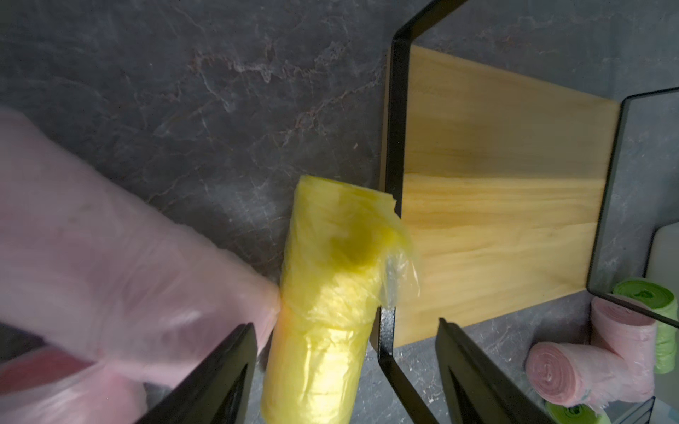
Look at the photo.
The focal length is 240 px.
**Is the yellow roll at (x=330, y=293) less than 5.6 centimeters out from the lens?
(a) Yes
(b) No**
b

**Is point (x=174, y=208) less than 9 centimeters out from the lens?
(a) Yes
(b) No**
b

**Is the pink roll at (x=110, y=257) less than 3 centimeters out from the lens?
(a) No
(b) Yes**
a

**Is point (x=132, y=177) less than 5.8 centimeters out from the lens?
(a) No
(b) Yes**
a

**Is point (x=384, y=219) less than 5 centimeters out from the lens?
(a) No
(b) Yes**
a

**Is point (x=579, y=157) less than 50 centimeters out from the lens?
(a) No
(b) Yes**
b

